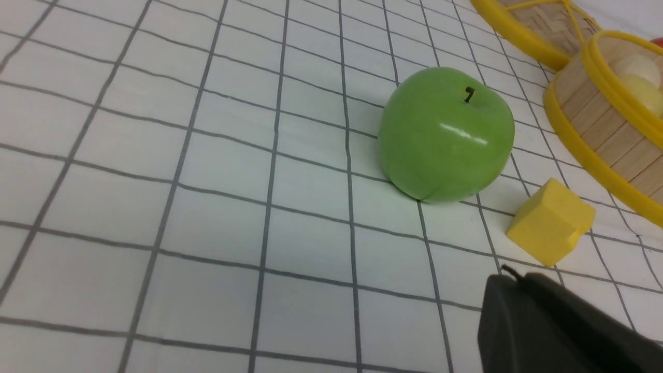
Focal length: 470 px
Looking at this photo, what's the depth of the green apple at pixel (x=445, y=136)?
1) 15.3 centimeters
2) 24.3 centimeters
2) 24.3 centimeters
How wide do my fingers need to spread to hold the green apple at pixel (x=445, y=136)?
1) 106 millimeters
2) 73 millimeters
2) 73 millimeters
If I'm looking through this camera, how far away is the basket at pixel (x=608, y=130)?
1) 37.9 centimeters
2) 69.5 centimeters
1) 37.9 centimeters
